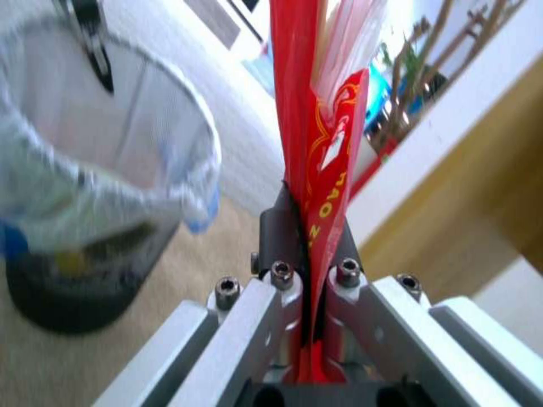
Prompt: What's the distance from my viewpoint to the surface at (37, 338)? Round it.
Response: 40 centimetres.

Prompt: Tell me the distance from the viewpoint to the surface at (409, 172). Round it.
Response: 116 centimetres.

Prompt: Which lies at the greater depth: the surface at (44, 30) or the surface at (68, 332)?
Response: The surface at (68, 332).

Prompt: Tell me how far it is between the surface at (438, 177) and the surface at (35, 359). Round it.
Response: 60 centimetres.

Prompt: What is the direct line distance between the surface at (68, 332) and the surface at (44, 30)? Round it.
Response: 33 centimetres.

